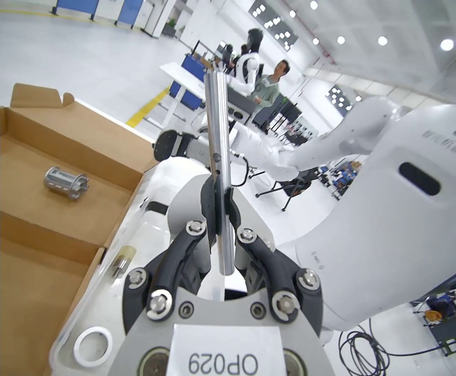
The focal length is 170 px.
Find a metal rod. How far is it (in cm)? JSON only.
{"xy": [214, 80], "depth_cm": 10.8}
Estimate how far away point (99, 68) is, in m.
2.183
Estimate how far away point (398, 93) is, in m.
3.886
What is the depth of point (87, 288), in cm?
19.5
